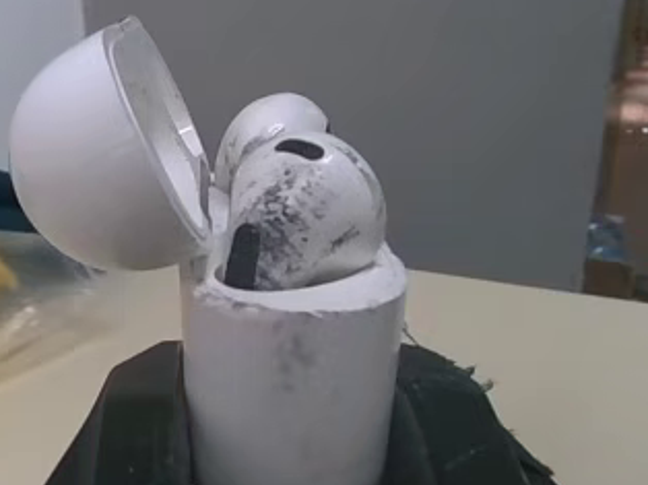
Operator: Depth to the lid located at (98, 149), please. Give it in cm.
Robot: approx. 6.9cm
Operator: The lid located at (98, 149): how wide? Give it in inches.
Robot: approx. 0.7in
